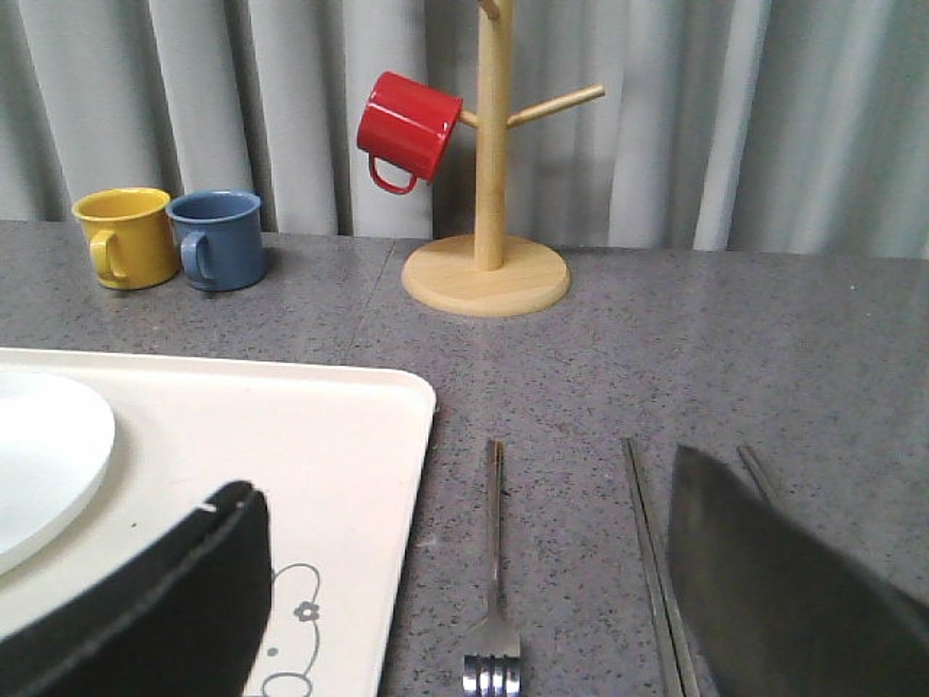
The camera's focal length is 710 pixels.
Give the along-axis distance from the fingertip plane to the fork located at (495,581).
18.4 centimeters.
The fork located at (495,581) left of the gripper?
No.
